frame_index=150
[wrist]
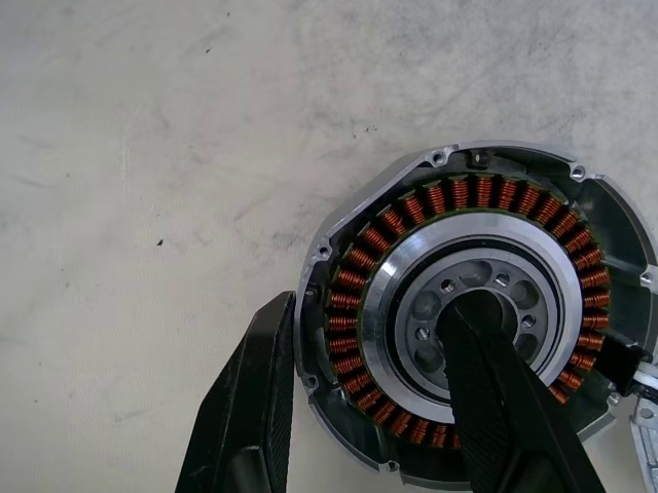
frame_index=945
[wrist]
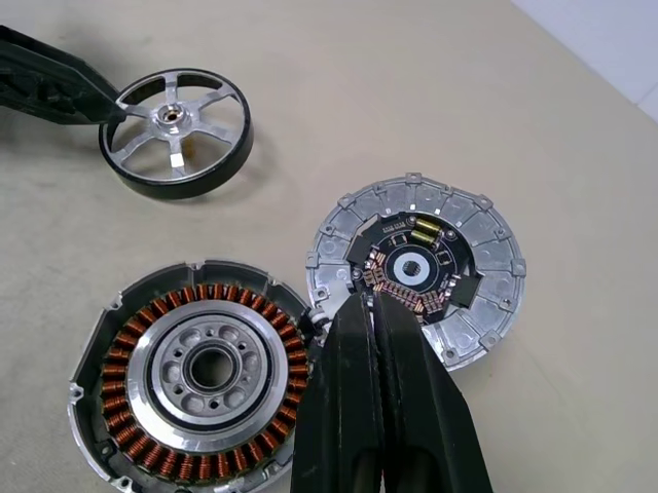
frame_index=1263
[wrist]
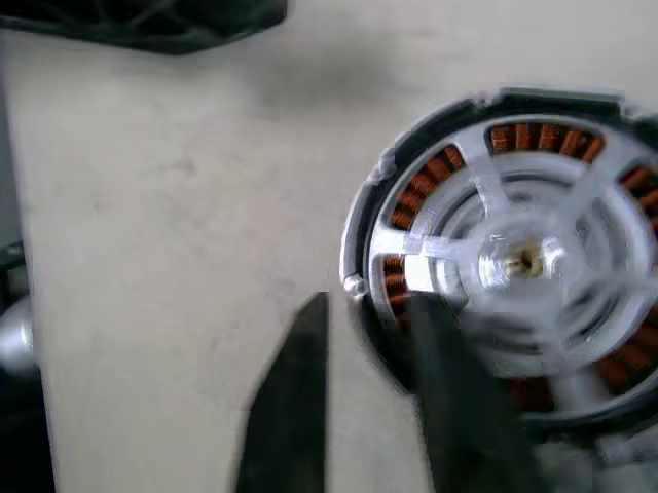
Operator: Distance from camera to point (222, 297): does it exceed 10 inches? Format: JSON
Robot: {"value": false}
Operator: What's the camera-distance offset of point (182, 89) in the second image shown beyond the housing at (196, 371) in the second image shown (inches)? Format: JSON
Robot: {"value_in": 3.8}
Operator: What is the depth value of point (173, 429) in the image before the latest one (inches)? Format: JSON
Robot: {"value_in": 5.3}
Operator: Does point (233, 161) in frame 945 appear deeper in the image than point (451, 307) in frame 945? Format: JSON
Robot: {"value": true}
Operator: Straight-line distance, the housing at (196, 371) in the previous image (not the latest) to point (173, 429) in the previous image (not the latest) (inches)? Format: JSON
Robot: {"value_in": 0.8}
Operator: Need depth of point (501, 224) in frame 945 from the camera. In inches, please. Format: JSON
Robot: {"value_in": 6.7}
